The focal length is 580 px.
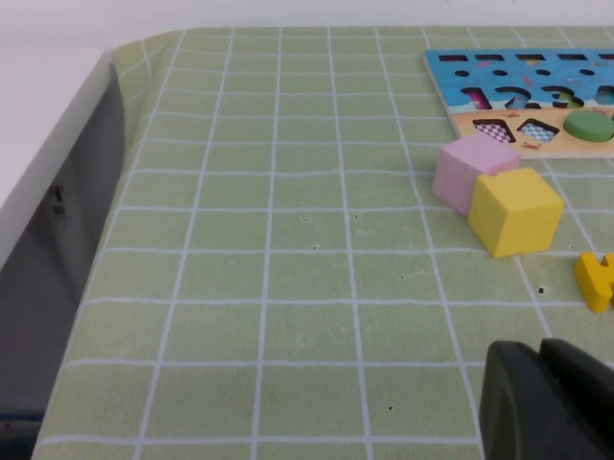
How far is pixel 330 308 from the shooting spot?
32.0 centimetres

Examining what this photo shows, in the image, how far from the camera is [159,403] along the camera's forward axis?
0.270 meters

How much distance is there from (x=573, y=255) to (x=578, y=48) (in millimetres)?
357

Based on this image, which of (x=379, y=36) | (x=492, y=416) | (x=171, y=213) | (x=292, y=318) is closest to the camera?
(x=492, y=416)

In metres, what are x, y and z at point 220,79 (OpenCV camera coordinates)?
(-0.084, -0.149, 0.554)

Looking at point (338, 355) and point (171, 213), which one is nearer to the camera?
point (338, 355)

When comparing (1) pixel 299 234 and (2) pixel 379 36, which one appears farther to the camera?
(2) pixel 379 36

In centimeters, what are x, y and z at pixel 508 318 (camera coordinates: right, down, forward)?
(10.7, 4.5, 31.6)

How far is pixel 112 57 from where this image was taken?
66.9 cm

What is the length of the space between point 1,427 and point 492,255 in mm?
1038

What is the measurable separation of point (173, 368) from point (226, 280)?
0.067 meters

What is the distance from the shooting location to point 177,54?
59.9cm

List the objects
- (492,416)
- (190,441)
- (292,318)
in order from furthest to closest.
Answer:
(292,318)
(190,441)
(492,416)

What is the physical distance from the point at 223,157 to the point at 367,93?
0.165m

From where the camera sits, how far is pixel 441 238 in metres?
0.368

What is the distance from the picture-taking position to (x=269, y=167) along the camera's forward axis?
1.421 ft

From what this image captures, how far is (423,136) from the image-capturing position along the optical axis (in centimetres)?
47.2

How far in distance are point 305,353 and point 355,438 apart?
5.2cm

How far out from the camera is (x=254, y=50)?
0.611m

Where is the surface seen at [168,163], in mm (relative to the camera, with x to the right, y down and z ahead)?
(-105, -54, 435)

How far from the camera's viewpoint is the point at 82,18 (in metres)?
0.664

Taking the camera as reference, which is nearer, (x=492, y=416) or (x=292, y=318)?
(x=492, y=416)

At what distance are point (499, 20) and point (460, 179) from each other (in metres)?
0.388
